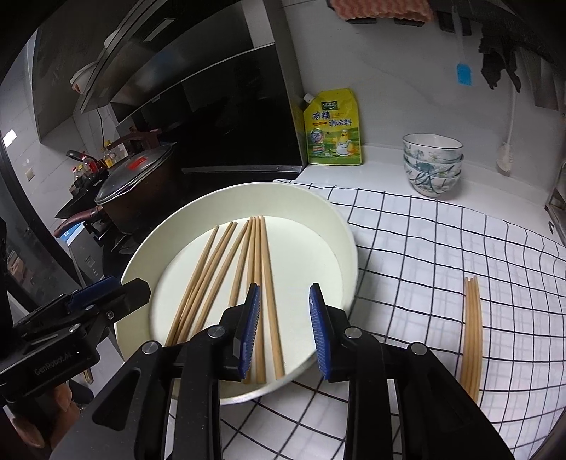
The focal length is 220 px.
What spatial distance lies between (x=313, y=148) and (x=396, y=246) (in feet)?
1.014

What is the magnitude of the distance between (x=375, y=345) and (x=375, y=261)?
0.215 meters

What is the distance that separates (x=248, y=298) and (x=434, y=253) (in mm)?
268

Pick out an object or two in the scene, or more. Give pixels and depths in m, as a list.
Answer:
- white round tray (348,244): 0.199 m

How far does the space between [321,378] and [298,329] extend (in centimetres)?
5.8

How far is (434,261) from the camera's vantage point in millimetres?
242

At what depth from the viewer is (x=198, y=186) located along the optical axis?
1.831 feet

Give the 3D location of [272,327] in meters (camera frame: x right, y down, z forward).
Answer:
(-0.012, 0.086, 0.206)

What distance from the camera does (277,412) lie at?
164 mm

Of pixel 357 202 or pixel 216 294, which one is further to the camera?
pixel 357 202

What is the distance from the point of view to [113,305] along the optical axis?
0.315 ft

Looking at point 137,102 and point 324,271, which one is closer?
point 324,271

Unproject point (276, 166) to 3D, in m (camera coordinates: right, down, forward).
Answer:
(-0.018, -0.181, 0.503)

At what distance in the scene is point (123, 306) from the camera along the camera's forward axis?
0.341 ft

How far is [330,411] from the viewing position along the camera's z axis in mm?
155

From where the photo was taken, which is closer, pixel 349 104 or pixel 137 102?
pixel 349 104

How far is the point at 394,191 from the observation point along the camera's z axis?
0.360m

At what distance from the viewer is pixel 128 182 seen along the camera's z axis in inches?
10.81
